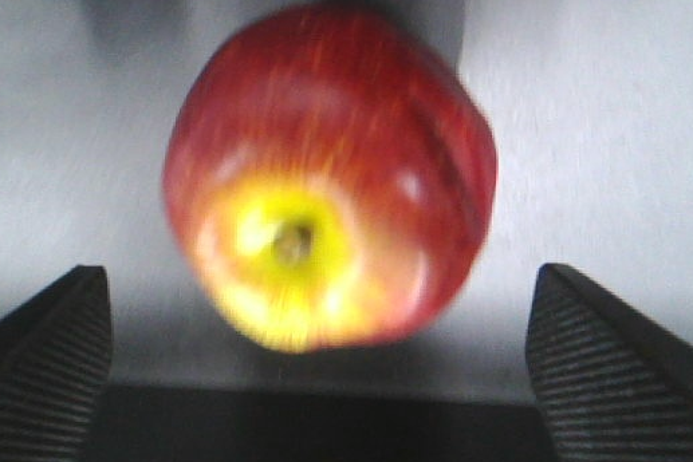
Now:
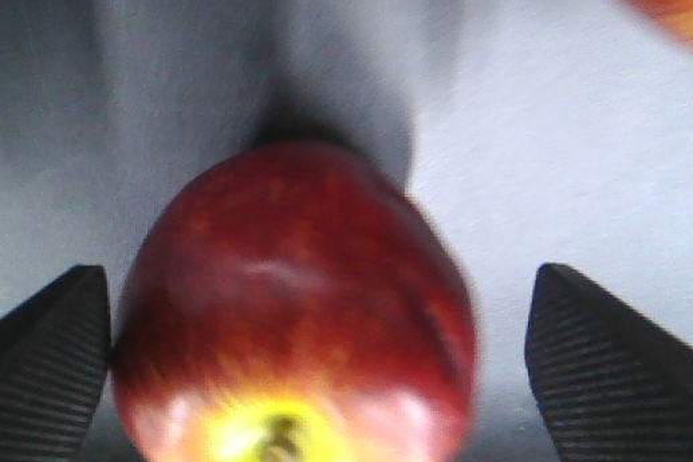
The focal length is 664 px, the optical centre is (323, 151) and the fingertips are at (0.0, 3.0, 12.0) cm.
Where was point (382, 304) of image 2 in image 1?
[386, 109]
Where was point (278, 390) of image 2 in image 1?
[287, 175]
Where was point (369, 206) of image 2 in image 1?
[387, 40]
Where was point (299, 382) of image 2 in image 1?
[306, 169]
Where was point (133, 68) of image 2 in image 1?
out of view
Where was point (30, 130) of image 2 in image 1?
[120, 20]
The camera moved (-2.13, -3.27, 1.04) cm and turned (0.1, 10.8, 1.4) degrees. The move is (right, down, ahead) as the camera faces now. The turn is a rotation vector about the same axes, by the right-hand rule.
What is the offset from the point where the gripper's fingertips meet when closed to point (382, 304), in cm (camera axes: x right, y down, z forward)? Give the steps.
Match in image 1: (386, 109)
Lens distortion: small
With the camera's turn undone = (386, 109) rotated by (-0.1, -10.8, -1.4) degrees = (259, 110)
Shift in y = 110 - 304 = -194 px
Pixels from centre = 110 - 151 = -41 px
Depth = (focal length · move down - pixels from centre · move ahead) / shift = (664 · (-3.27) - (-41) · 1.04) / (-194) = (-2171.28 - (-42.64)) / (-194) = -2128.64 / (-194) = 11.0 cm
Right of the camera = (x - centre x) · depth / focal length = (382 - 323) · 11.0 / 664 = 1.0 cm
Down from the camera = (y - centre y) · depth / focal length = (304 - 151) · 11.0 / 664 = 2.5 cm
Offset = (right, down, depth) - fingertips = (1.0, 2.5, 11.0) - (0.0, 3.0, 12.0) = (1.0, -0.5, -1.0) cm
Between the fingers? yes
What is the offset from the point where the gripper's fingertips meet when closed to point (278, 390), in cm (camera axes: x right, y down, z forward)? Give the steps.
Match in image 1: (287, 175)
Lens distortion: small
With the camera's turn undone = (287, 175) rotated by (-0.1, -10.8, -1.4) degrees = (159, 179)
Shift in y = 179 - 390 = -211 px
Pixels from centre = 179 - 151 = 28 px
Depth = (focal length · move down - pixels from centre · move ahead) / shift = (664 · (-3.27) - 28 · 1.04) / (-211) = (-2171.28 - 29.12) / (-211) = -2200.4 / (-211) = 10.4 cm
Right of the camera = (x - centre x) · depth / focal length = (278 - 323) · 10.4 / 664 = -0.7 cm
Down from the camera = (y - centre y) · depth / focal length = (390 - 151) · 10.4 / 664 = 3.7 cm
Offset = (right, down, depth) - fingertips = (-0.7, 3.7, 10.4) - (0.0, 3.0, 12.0) = (-0.7, 0.7, -1.6) cm
Between the fingers? yes
